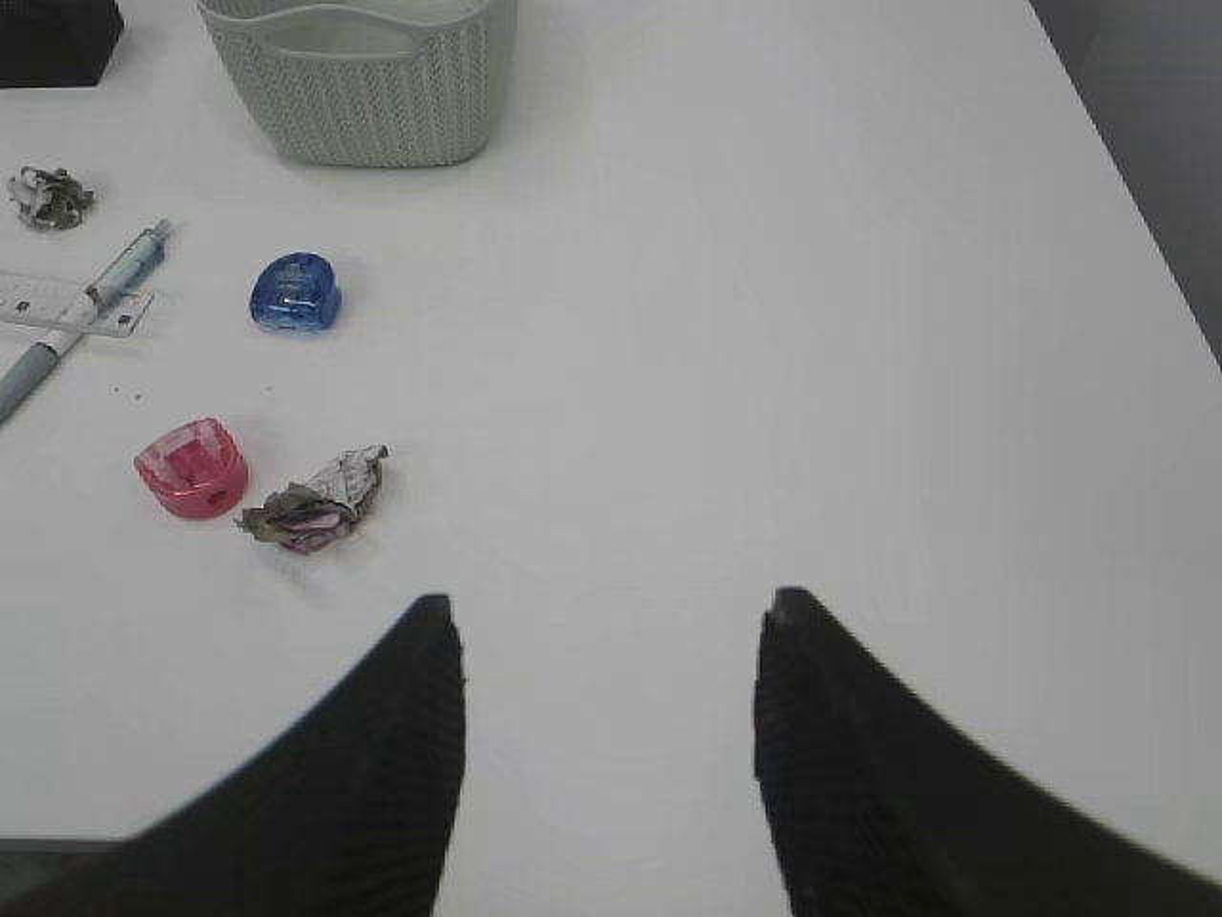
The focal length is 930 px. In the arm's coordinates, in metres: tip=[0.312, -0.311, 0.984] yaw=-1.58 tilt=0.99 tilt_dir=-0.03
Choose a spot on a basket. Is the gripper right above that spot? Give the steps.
Basket: pixel (363, 86)
Spot straight below the gripper: (575, 867)
Offset right in the image ≈ -0.107 m
Offset up in the image ≈ 0.353 m
Image right, in the arm's axes = (cos(yaw), sin(yaw)) = (cos(-1.58), sin(-1.58)) = (-0.009, -1.000)
Image up, in the arm's axes = (-sin(yaw), cos(yaw)) = (1.000, -0.009)
Move = offset right × image right + offset up × image up = -0.107 × (-0.009, -1.000) + 0.353 × (1.000, -0.009) = (0.354, 0.104) m
New position = tip + move = (0.312, -0.311) + (0.354, 0.104) = (0.666, -0.207) m
Length of the move = √(0.354² + 0.104²) = 0.369 m
Lined up (within 0.02 m)? 0.369 ≥ 0.02, so no
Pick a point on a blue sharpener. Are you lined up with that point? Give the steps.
Blue sharpener: pixel (294, 291)
Spot straight below the gripper: (575, 867)
Offset right in the image ≈ -0.133 m
Offset up in the image ≈ 0.250 m
Image right, in the arm's axes = (cos(yaw), sin(yaw)) = (cos(-1.58), sin(-1.58)) = (-0.009, -1.000)
Image up, in the arm's axes = (-sin(yaw), cos(yaw)) = (1.000, -0.009)
Move = offset right × image right + offset up × image up = -0.133 × (-0.009, -1.000) + 0.250 × (1.000, -0.009) = (0.251, 0.131) m
New position = tip + move = (0.312, -0.311) + (0.251, 0.131) = (0.563, -0.180) m
Length of the move = √(0.251² + 0.131²) = 0.283 m
Lined up (within 0.02 m)? 0.283 ≥ 0.02, so no
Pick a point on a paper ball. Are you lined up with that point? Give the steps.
Paper ball: pixel (316, 507)
Spot straight below the gripper: (575, 867)
Offset right in the image ≈ -0.102 m
Offset up in the image ≈ 0.128 m
Image right, in the arm's axes = (cos(yaw), sin(yaw)) = (cos(-1.58), sin(-1.58)) = (-0.009, -1.000)
Image up, in the arm's axes = (-sin(yaw), cos(yaw)) = (1.000, -0.009)
Move = offset right × image right + offset up × image up = -0.102 × (-0.009, -1.000) + 0.128 × (1.000, -0.009) = (0.129, 0.101) m
New position = tip + move = (0.312, -0.311) + (0.129, 0.101) = (0.441, -0.210) m
Length of the move = √(0.129² + 0.101²) = 0.164 m
Lined up (within 0.02 m)? 0.164 ≥ 0.02, so no
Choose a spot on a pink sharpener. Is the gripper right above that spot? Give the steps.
Pink sharpener: pixel (193, 470)
Spot straight below the gripper: (575, 867)
Offset right in the image ≈ -0.155 m
Offset up in the image ≈ 0.149 m
Image right, in the arm's axes = (cos(yaw), sin(yaw)) = (cos(-1.58), sin(-1.58)) = (-0.009, -1.000)
Image up, in the arm's axes = (-sin(yaw), cos(yaw)) = (1.000, -0.009)
Move = offset right × image right + offset up × image up = -0.155 × (-0.009, -1.000) + 0.149 × (1.000, -0.009) = (0.150, 0.154) m
New position = tip + move = (0.312, -0.311) + (0.150, 0.154) = (0.462, -0.157) m
Length of the move = √(0.150² + 0.154²) = 0.215 m
Lined up (within 0.02 m)? 0.215 ≥ 0.02, so no
